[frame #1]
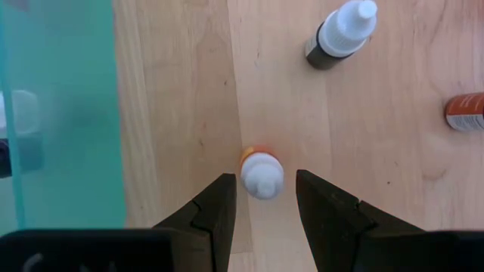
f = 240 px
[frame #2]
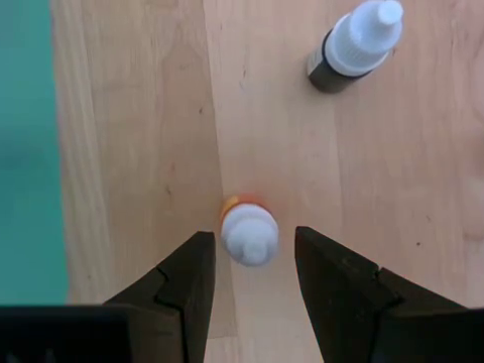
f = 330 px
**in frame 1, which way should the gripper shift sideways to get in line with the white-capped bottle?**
Right

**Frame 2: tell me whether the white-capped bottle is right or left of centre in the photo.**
Right

